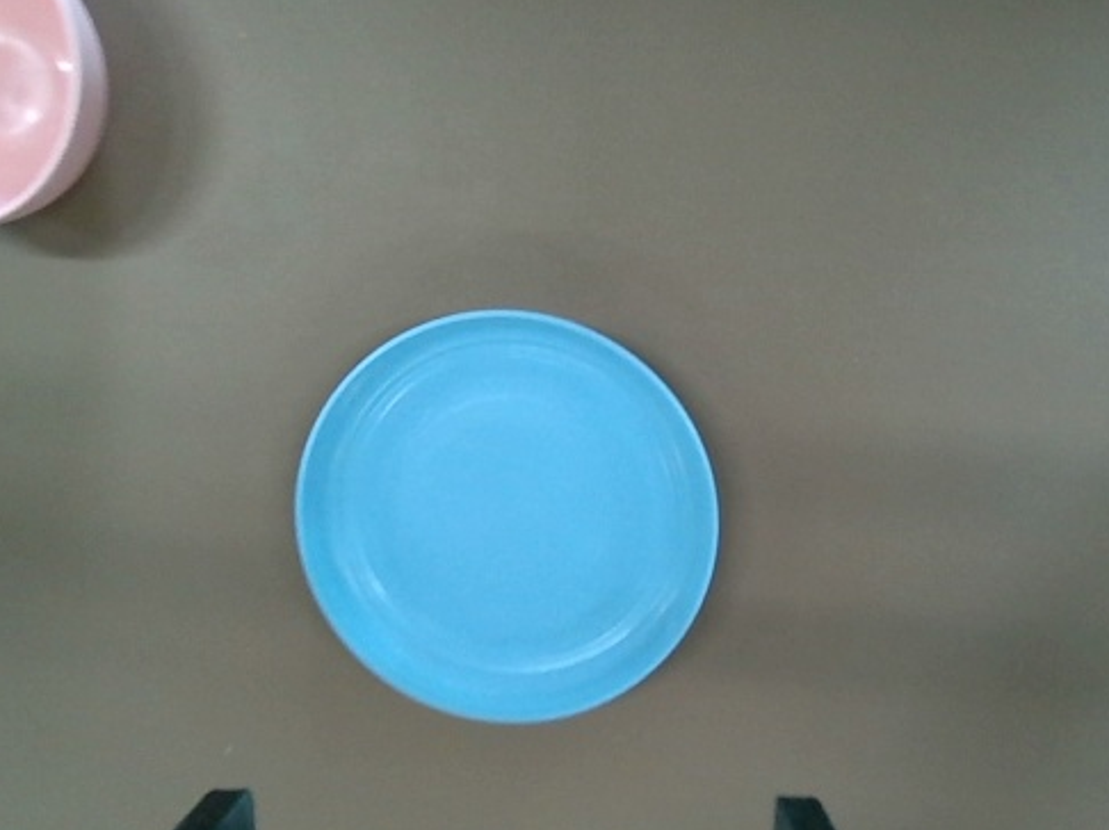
I'm curious how wide the blue plate is. Answer: 0.201 metres
distance camera the blue plate Answer: 0.432 metres
